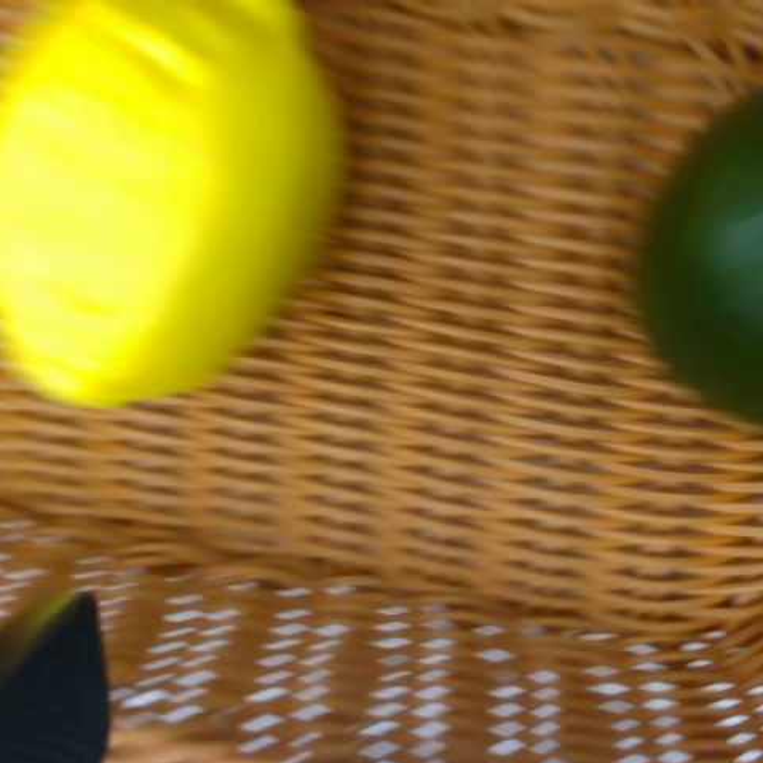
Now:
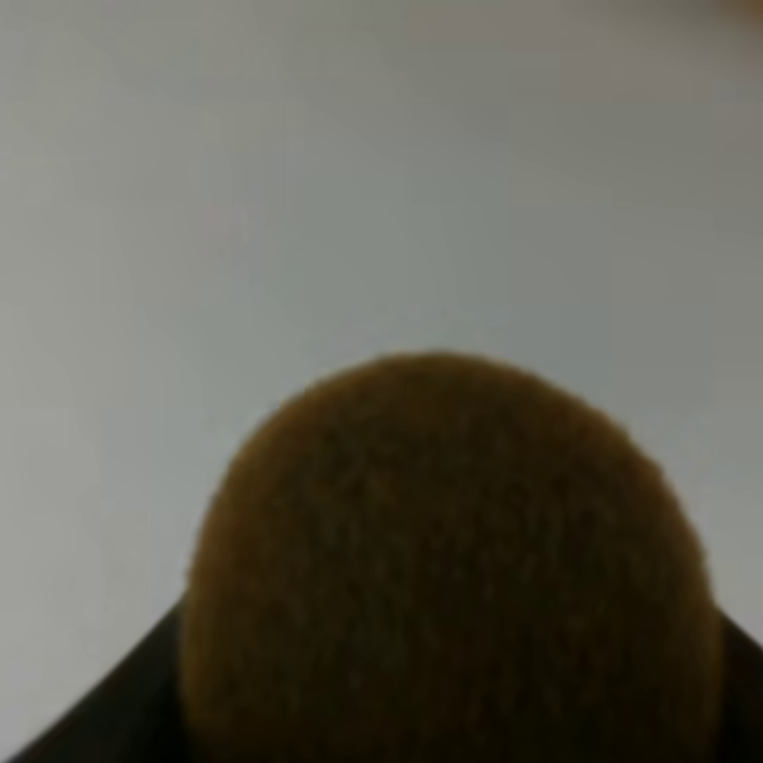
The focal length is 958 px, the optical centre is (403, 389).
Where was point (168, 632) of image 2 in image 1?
on the gripper
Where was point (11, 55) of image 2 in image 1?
out of view
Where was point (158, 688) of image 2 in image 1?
on the gripper
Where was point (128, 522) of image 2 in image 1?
out of view
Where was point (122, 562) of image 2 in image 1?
out of view
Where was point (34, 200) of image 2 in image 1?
out of view
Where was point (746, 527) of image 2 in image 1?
out of view
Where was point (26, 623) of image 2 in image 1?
out of view
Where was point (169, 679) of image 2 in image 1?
on the gripper
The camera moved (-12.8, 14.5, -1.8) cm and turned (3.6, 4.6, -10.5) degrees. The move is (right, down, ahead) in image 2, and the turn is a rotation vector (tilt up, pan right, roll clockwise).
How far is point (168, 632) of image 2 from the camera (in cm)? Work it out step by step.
In image 1: it moves with the camera, so can't triangulate
Depth by eye: about 10.4 cm
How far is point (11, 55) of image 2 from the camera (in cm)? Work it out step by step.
In image 1: out of view, so can't triangulate
Depth by eye: about 26.1 cm
